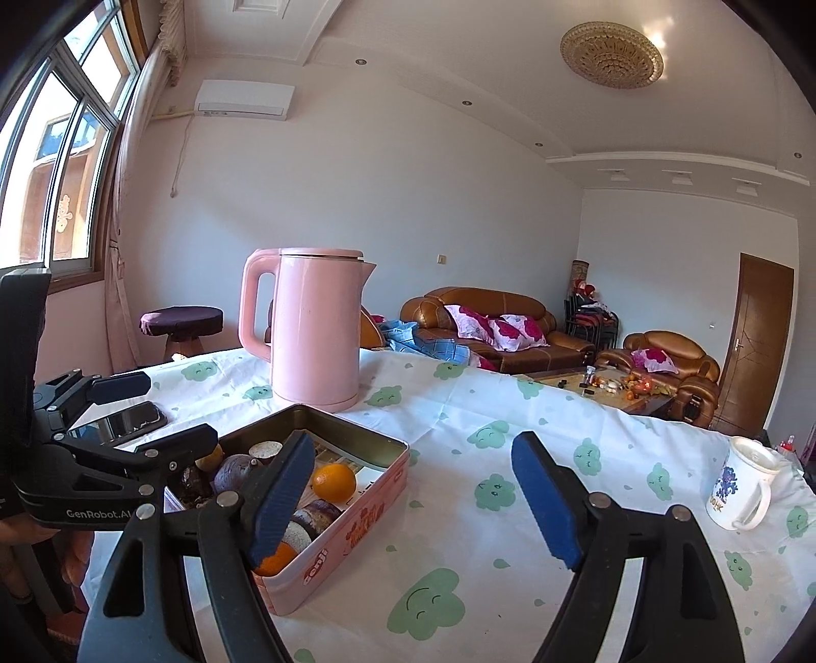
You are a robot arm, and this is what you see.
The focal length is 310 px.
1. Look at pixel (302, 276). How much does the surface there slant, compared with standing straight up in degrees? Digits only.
2
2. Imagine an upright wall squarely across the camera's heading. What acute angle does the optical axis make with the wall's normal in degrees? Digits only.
12
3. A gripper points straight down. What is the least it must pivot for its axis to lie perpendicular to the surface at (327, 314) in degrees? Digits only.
90
